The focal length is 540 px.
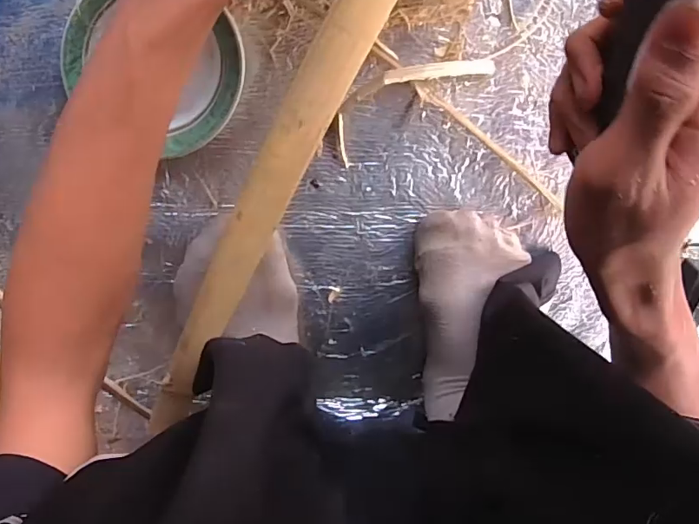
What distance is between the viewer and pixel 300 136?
28.7cm

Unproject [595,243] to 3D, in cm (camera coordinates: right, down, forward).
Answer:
(9.1, -0.5, 18.3)

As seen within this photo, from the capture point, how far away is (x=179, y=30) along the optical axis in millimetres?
196

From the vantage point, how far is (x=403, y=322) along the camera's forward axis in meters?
0.468

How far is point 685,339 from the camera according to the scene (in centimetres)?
24.1

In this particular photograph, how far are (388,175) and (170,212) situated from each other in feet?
0.561

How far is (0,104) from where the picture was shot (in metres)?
0.346

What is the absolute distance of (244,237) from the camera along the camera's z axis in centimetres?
32.6

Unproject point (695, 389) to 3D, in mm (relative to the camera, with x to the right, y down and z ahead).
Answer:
(207, 84, 267)

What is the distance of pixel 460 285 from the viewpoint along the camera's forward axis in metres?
0.411

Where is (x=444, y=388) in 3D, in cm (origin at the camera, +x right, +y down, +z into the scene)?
(7.9, 10.8, 43.9)

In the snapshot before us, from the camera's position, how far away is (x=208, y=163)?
0.382 meters

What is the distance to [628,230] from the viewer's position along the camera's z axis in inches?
6.65
